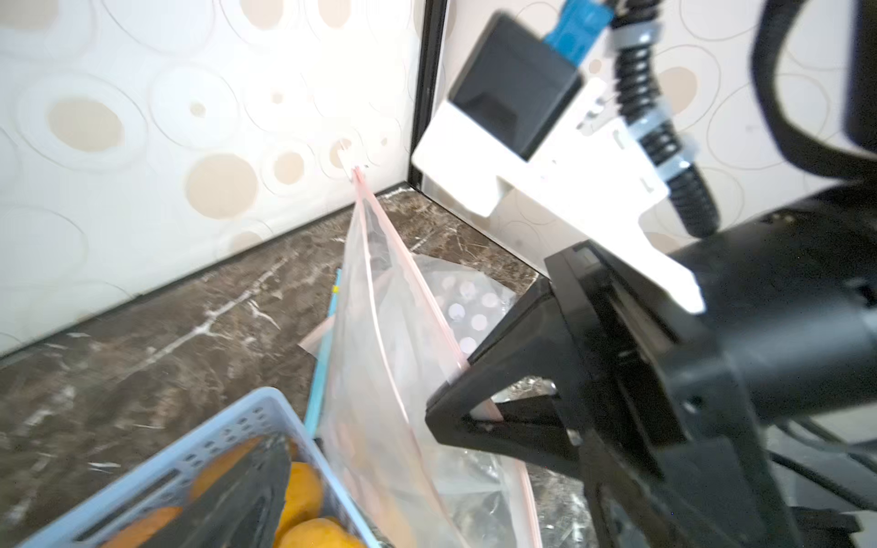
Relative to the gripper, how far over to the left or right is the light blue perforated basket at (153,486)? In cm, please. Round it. About 24 centimetres left, I think.
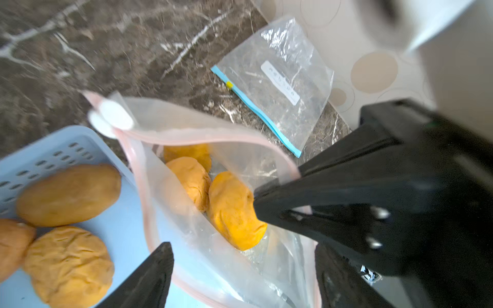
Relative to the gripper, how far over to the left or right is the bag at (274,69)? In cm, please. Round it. About 8 centimetres right, I think.
